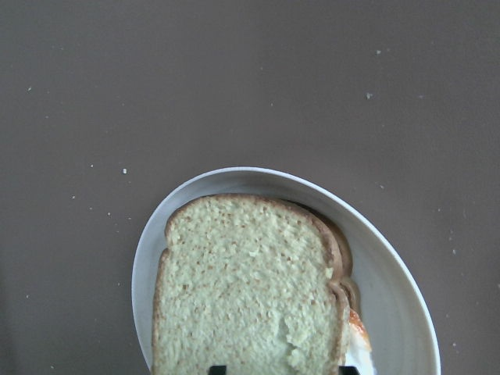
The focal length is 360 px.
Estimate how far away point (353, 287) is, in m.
0.199
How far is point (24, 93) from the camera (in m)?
0.347
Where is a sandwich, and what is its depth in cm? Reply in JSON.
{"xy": [258, 296], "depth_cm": 18.5}
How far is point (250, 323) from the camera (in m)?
0.186
